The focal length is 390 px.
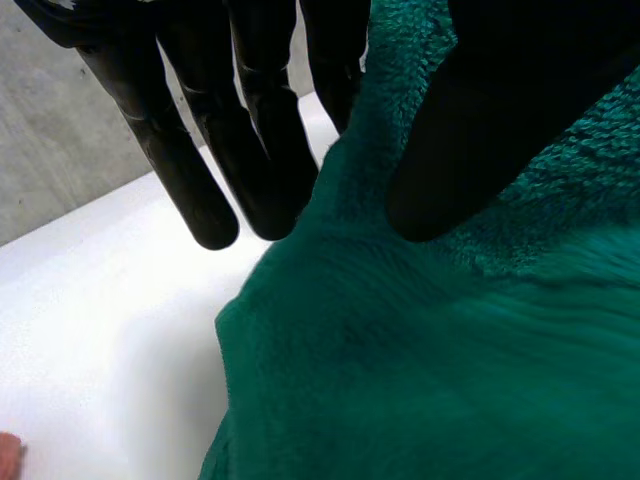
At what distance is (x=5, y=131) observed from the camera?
44.4 centimetres

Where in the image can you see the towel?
(419, 370)

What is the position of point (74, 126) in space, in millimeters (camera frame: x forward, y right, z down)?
(480, -304, -144)

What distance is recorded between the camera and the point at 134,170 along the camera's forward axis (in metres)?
0.538

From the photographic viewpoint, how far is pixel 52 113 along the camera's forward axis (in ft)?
1.514

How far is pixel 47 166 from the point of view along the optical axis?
0.478 meters

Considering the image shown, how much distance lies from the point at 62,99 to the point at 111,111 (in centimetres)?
5.4

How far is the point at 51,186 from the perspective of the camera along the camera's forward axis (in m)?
0.486

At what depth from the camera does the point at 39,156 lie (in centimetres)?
47.0

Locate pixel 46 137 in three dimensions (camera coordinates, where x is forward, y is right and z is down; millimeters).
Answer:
(467, -330, -127)

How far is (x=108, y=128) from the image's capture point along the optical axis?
0.506 meters

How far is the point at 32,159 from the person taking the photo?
46.7cm
